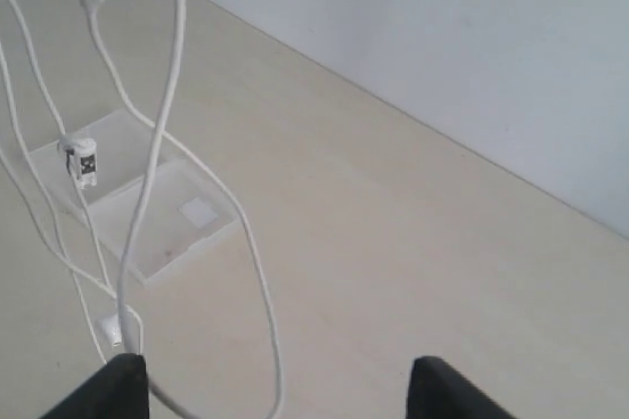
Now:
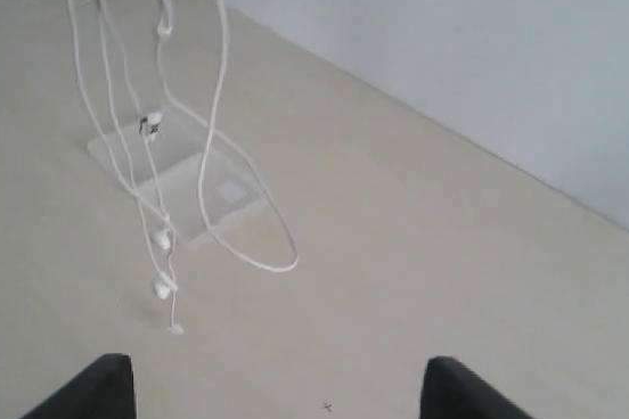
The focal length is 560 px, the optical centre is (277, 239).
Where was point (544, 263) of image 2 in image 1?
[564, 293]
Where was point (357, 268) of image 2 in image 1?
[350, 304]
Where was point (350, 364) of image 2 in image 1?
out of view
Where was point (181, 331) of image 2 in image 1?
hidden
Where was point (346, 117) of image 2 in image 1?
[330, 123]
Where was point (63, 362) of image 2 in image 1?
out of view
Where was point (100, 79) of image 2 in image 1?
[41, 79]
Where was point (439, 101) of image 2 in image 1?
[434, 105]
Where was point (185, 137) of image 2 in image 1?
[142, 148]
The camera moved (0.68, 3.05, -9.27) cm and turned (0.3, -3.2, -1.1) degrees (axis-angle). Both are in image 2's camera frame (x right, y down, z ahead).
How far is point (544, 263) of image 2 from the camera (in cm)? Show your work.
In image 1: (564, 293)
Lens distortion: small
Corrected for the turn = (564, 293) rotated by (-0.3, 3.2, 1.1) degrees = (604, 304)
Parallax in x = 604 - 544 = 60 px
Pixels from centre = 604 - 277 = 327 px
Depth = (focal length * move right - pixels from centre * move ahead) / parallax = (560 * 0.68 - 327 * (-9.27)) / 60 = (380.8 - (-3031.29)) / 60 = 3412.09 / 60 = 56.9 cm
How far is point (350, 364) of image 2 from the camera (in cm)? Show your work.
In image 1: out of view, so can't triangulate
Depth ≈ 49.5 cm
